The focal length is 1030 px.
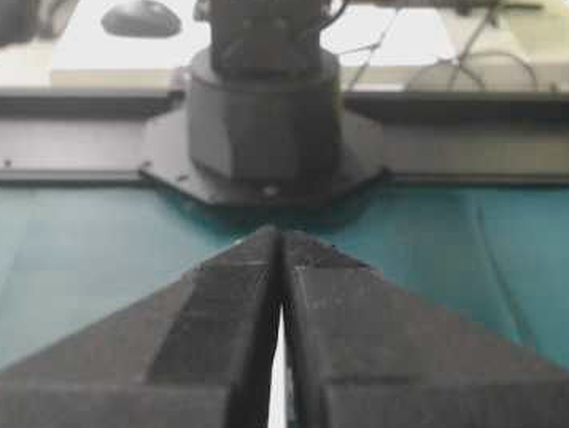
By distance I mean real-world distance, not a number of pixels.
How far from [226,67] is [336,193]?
121mm

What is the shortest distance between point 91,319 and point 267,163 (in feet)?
0.606

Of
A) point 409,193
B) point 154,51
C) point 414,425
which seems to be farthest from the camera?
point 154,51

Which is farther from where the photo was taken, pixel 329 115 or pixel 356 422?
pixel 329 115

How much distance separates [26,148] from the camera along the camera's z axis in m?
0.844

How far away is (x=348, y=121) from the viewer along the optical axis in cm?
85.7

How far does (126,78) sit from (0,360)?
612 mm

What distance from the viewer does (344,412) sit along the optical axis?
0.284 ft

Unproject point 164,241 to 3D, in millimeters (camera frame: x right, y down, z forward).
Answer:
(-83, 19, 717)

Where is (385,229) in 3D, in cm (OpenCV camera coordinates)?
(7.2, 1.1, 73.6)

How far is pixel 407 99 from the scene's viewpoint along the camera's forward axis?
0.924m

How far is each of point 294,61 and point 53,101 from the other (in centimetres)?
28.6

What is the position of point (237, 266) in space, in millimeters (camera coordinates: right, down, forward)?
(-6, 7, 132)

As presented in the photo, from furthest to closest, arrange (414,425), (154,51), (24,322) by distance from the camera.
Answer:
1. (154,51)
2. (24,322)
3. (414,425)

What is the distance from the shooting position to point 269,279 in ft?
0.433

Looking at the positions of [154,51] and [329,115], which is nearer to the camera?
[329,115]

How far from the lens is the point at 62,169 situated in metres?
0.799

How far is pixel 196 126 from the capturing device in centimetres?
76.7

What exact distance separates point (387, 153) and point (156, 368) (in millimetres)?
765

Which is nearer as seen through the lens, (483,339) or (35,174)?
(483,339)

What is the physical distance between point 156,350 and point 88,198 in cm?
68.3

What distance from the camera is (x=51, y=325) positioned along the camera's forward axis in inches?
24.70

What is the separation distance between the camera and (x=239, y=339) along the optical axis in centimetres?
10.6
